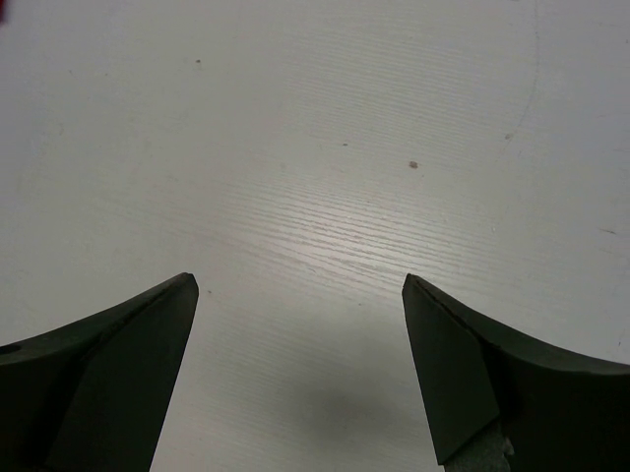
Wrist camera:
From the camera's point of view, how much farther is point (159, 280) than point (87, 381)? Around 23 centimetres
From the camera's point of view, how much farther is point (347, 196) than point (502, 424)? Around 23 centimetres
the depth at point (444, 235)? Around 29 centimetres
